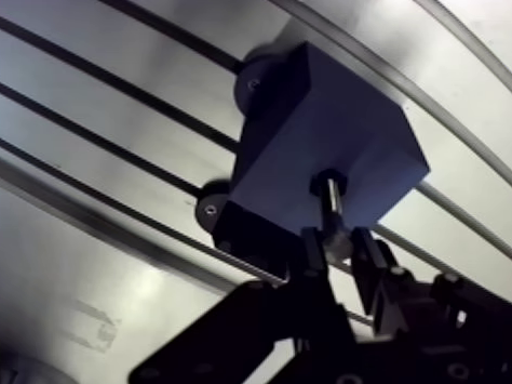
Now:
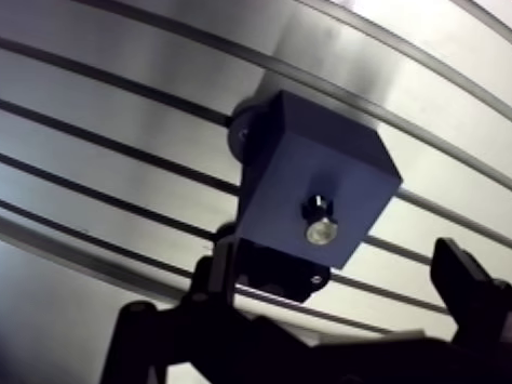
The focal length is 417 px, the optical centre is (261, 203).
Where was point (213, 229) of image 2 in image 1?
[199, 184]
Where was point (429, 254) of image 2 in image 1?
[427, 249]
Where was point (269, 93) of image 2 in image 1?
[291, 43]
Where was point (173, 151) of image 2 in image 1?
[170, 93]
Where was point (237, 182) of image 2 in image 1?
[236, 136]
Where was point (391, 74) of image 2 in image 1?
[431, 49]
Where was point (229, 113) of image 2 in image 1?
[241, 58]
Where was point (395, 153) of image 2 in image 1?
[420, 136]
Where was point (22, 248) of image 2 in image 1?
out of view
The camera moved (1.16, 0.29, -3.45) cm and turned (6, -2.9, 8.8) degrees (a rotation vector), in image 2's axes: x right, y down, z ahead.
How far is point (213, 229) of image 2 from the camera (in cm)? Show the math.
In image 1: (199, 184)
Lens distortion: small
Corrected for the turn = (199, 184) rotated by (-6, 2.9, -8.8) degrees = (221, 236)
Shift in x = 221 - 213 = 8 px, too small to triangulate
Depth ~ 33.7 cm
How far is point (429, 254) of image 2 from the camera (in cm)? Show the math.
In image 1: (427, 249)
Lens distortion: too large to triangulate
Depth ~ 34.9 cm
